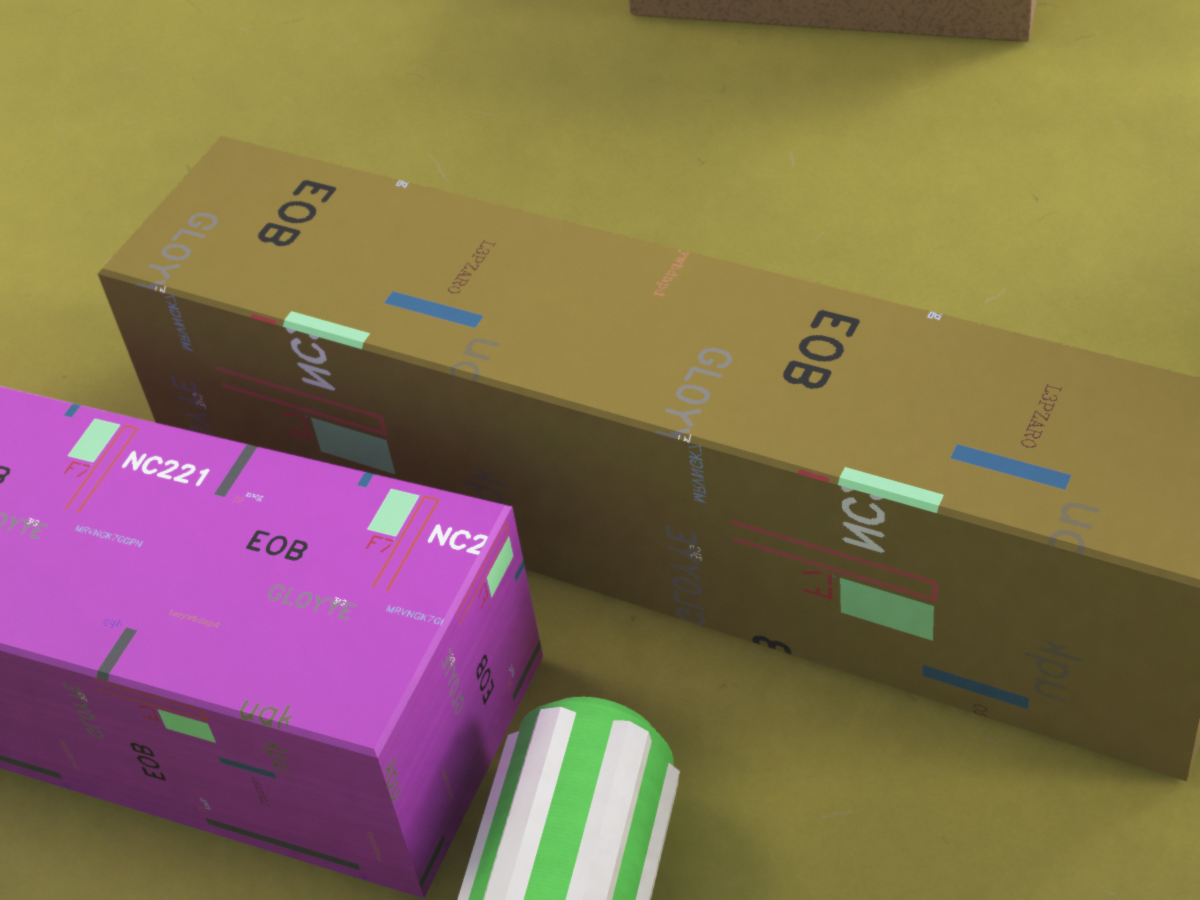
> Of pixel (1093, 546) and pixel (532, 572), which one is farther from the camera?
pixel (532, 572)
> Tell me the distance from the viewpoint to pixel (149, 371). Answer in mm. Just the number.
355
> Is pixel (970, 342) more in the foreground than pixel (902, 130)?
yes
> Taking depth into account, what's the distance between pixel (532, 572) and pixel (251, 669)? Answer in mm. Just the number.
71
